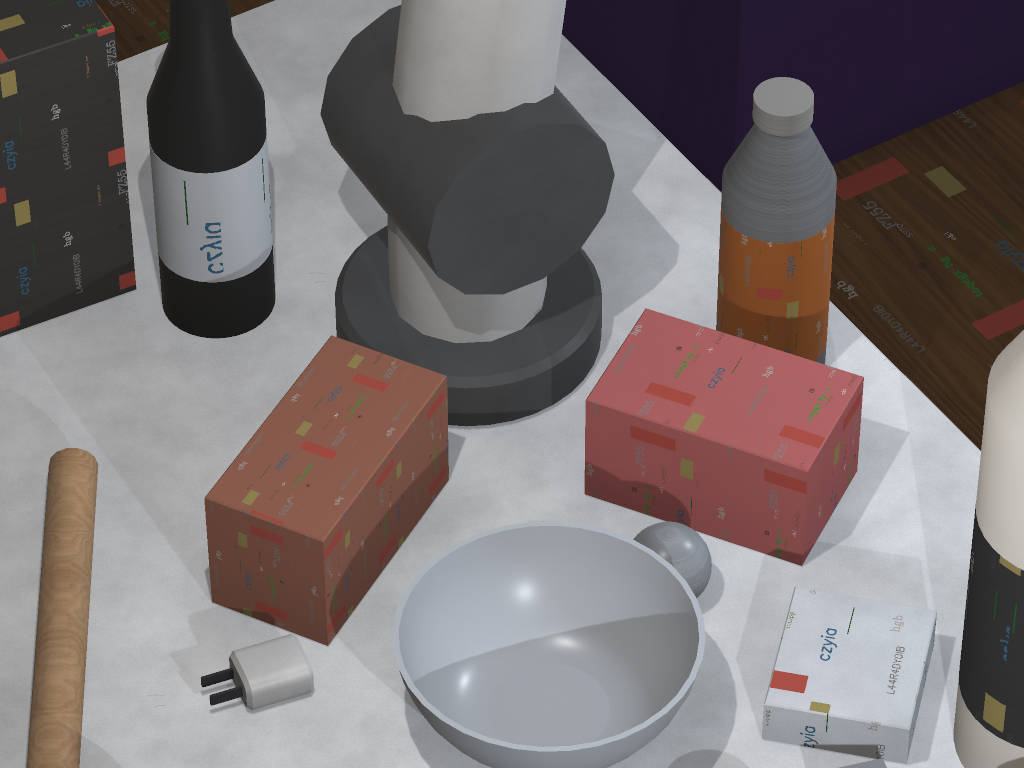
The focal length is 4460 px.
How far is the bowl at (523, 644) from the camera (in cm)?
209.4
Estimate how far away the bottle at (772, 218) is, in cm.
223.0
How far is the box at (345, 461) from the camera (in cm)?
220.1
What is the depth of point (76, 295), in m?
2.340
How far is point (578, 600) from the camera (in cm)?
216.6
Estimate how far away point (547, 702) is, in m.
2.143
